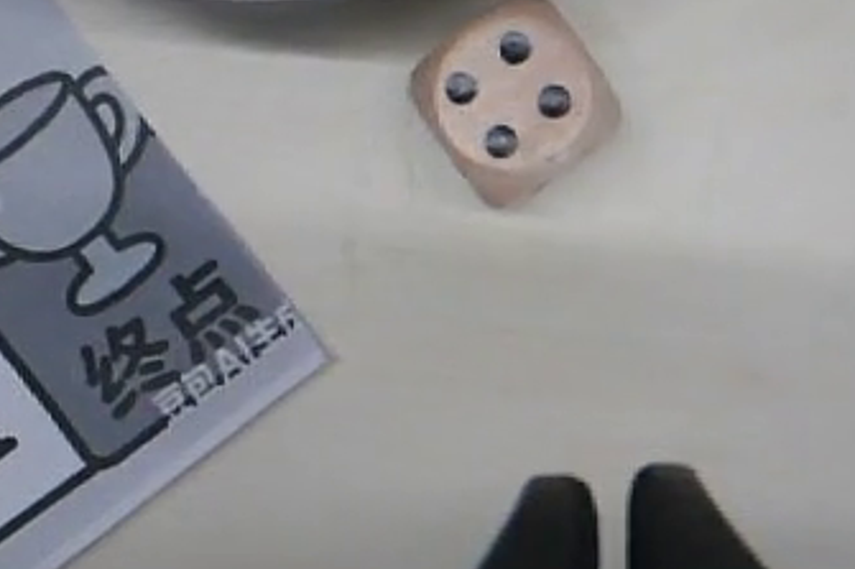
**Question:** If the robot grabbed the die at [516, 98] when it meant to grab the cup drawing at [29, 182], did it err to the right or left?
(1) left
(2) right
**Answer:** 2

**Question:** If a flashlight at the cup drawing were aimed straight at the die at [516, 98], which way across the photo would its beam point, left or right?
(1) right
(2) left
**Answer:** 1

